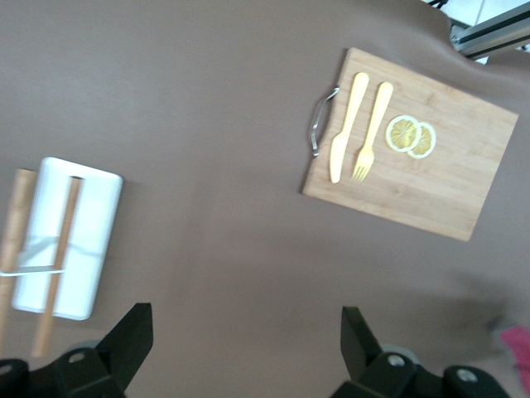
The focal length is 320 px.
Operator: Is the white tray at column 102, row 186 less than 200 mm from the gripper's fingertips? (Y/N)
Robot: N
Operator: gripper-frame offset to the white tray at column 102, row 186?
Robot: left by 235 mm, up by 59 mm and forward by 315 mm
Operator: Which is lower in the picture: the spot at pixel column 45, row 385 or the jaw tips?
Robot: the spot at pixel column 45, row 385
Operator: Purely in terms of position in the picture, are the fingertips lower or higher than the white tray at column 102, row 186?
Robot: lower
